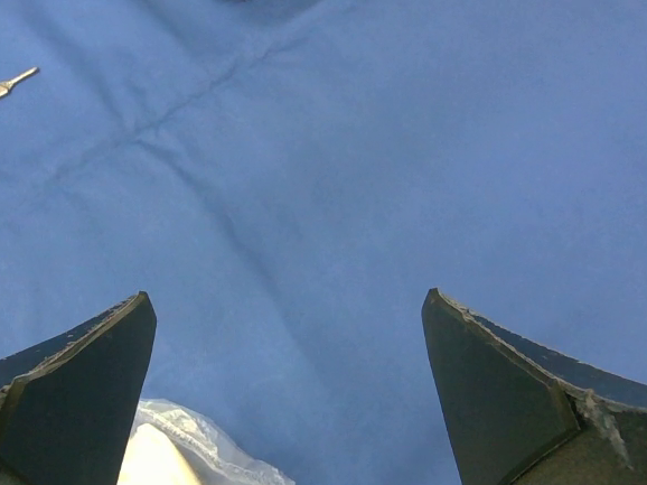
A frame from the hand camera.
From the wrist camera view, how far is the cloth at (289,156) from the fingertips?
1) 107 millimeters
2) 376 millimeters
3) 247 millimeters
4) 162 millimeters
4
